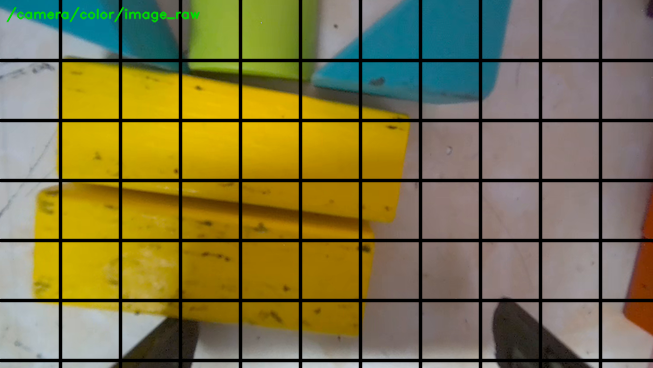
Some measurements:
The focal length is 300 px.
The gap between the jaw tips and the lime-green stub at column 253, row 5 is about nine centimetres.
